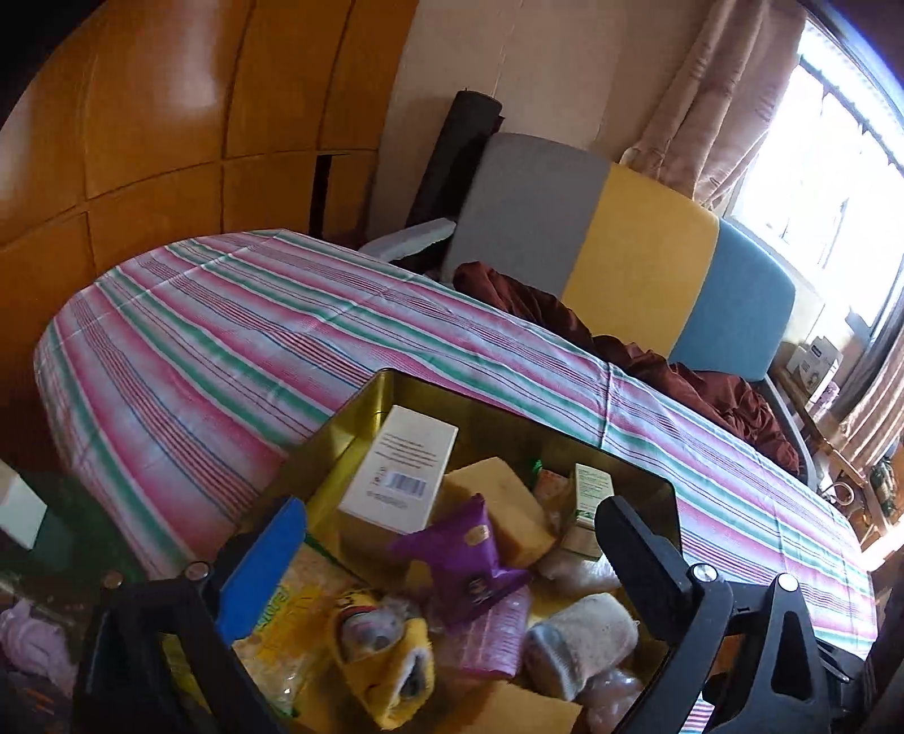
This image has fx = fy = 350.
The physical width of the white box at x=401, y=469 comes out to 49 mm.
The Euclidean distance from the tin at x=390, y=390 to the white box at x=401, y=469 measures 96 mm.
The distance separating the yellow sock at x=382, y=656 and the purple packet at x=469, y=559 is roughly 67 mm.
